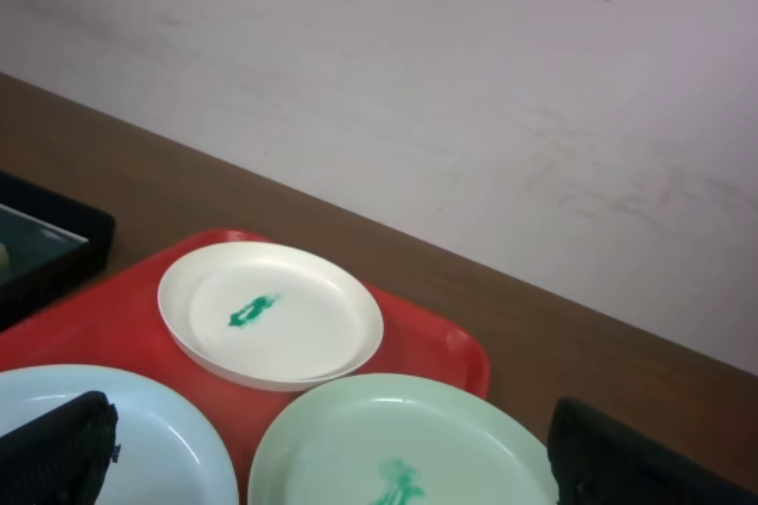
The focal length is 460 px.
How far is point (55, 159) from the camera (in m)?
0.56
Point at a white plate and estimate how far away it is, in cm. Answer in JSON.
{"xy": [270, 312], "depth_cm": 40.0}
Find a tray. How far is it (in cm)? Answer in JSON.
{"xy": [432, 343], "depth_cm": 42.4}
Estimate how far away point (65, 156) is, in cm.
57.6
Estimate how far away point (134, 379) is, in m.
0.29
